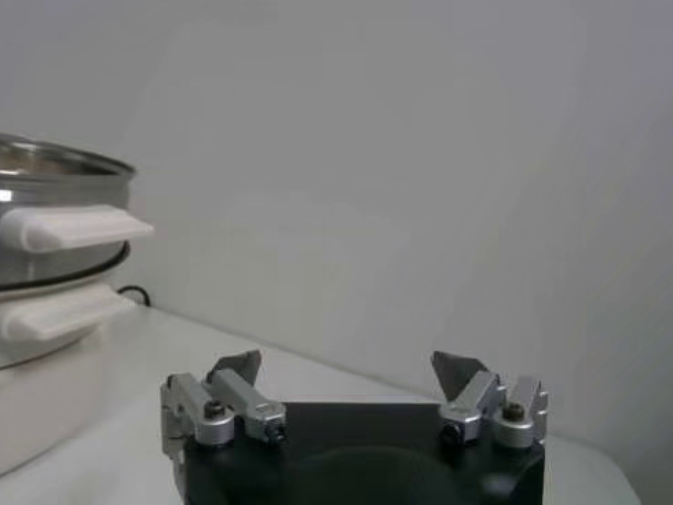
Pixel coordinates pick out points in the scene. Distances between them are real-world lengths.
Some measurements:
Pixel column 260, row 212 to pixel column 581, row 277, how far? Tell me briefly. About 383 millimetres, straight-line.
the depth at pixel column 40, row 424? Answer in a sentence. Its depth is about 320 millimetres.
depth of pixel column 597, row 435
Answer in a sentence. The camera is 507 millimetres from pixel column 597, row 435.
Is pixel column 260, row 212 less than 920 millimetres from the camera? Yes
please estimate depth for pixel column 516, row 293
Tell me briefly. Around 507 millimetres.
